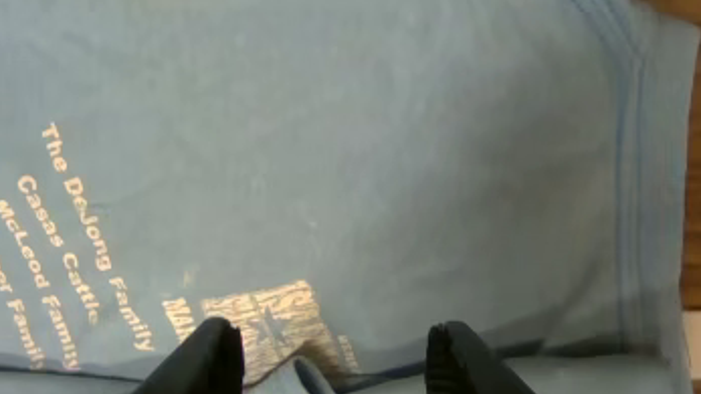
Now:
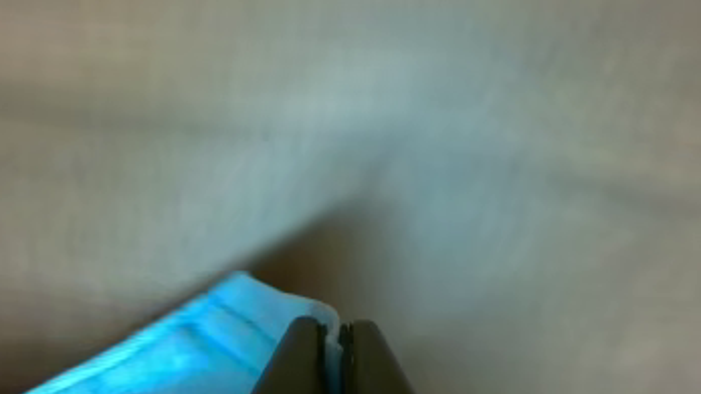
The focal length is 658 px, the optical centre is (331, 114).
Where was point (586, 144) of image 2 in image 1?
out of view
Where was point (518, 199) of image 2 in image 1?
out of view
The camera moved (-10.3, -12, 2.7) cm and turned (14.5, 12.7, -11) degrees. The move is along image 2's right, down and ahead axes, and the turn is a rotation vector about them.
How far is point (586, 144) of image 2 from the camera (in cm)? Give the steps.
In image 1: out of view, so can't triangulate
Estimated depth: about 24.3 cm
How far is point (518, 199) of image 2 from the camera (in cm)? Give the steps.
In image 1: out of view, so can't triangulate
Estimated depth: about 24.1 cm
